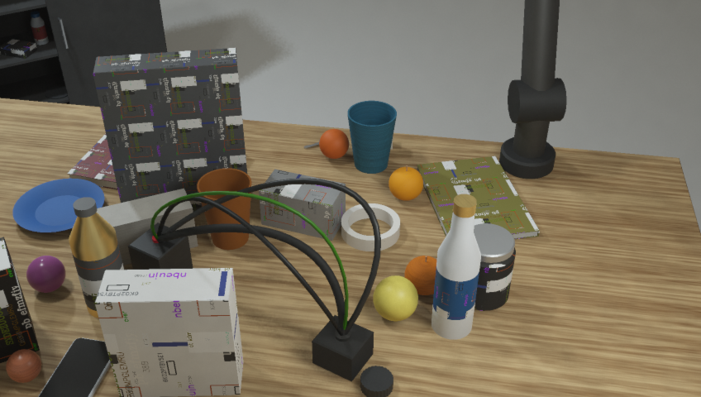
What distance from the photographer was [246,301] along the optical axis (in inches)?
48.79

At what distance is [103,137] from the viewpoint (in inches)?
61.88

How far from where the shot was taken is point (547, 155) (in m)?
1.496

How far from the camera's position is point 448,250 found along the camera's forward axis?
3.591ft

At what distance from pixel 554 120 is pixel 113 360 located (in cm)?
85.3

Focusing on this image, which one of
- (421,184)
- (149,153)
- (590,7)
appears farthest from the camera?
(590,7)

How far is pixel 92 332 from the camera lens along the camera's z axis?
1.187 meters

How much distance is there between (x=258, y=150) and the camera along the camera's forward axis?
5.150ft

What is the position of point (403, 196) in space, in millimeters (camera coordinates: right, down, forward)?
(93, -4, 1416)

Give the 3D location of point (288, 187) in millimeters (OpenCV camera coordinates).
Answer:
(-103, -19, 1350)

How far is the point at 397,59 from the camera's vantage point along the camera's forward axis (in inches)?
145.82

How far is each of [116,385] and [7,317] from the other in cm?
17.5

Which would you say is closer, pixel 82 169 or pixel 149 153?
pixel 149 153

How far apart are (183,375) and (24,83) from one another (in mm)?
2385

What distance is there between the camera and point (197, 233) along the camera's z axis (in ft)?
3.818

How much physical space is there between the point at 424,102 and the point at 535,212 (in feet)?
6.649

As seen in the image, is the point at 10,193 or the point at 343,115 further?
the point at 343,115
